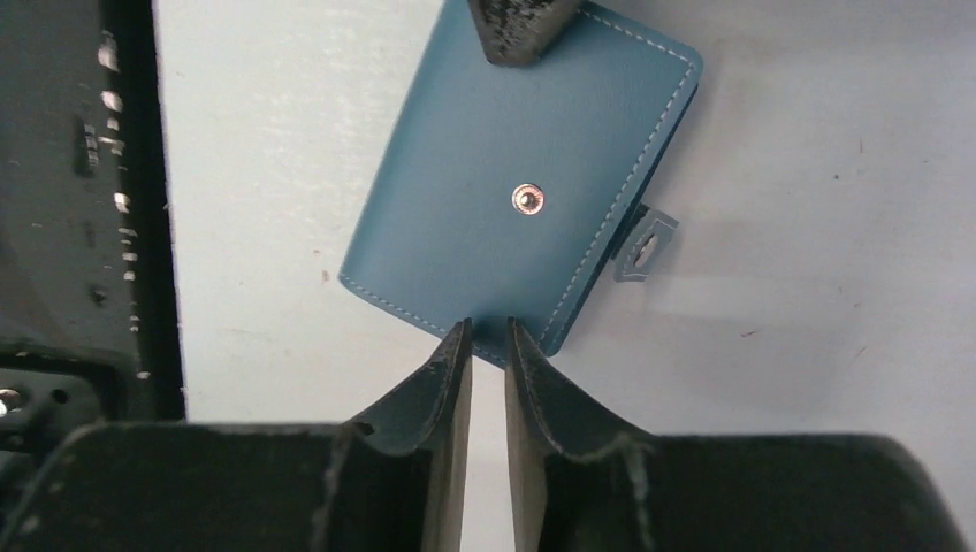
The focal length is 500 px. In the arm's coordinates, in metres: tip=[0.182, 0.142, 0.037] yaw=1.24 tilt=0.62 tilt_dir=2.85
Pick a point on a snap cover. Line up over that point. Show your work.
Snap cover: at (531, 196)
Spot straight below the gripper: (486, 330)
Gap right in the image ≈ 0.013 m
Gap up in the image ≈ 0.040 m
Image right, in the arm's axes = (cos(yaw), sin(yaw)) = (cos(1.24), sin(1.24)) = (0.325, 0.946)
Image up, in the arm's axes = (-sin(yaw), cos(yaw)) = (-0.946, 0.325)
Move = gap right · image right + gap up · image up = 0.013 · (0.325, 0.946) + 0.040 · (-0.946, 0.325) = (-0.034, 0.025) m
New position = tip + move = (0.182, 0.142) + (-0.034, 0.025) = (0.148, 0.167) m
Distance to move = √((-0.034)² + 0.025²) = 0.042 m
Lined up before moving (within 0.02 m)? 0.042 ≥ 0.02, so no
